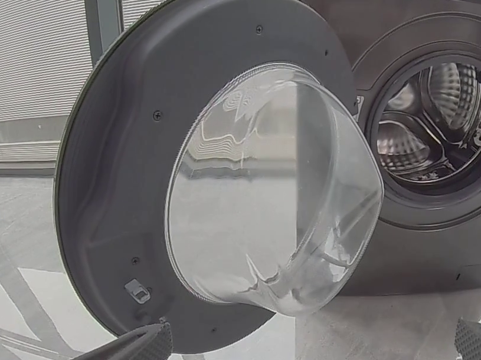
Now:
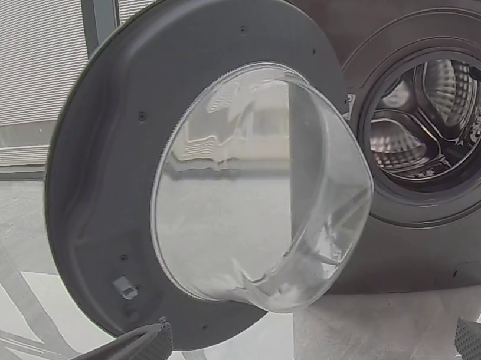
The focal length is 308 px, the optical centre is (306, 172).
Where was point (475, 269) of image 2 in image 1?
[478, 272]
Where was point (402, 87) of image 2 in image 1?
[407, 89]
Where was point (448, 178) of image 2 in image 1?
[453, 181]
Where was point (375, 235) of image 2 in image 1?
[380, 237]
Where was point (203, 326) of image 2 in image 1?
[212, 329]
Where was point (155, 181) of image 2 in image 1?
[170, 180]
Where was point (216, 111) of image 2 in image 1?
[232, 110]
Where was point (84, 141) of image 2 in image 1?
[98, 139]
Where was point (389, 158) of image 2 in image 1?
[392, 160]
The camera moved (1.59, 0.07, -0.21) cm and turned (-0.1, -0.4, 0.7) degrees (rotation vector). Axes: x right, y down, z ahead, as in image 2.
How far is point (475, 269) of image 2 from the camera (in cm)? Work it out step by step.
Match in image 1: (478, 272)
Lens distortion: too large to triangulate
Depth by eye ≈ 73.7 cm
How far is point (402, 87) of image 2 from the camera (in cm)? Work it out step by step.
Match in image 1: (407, 89)
Lens distortion: small
Corrected for the turn = (407, 89) rotated by (0.1, 0.4, -0.7) degrees = (408, 87)
Shift in x = 408 − 402 = 6 px, too small to triangulate
Depth by eye ≈ 58.1 cm
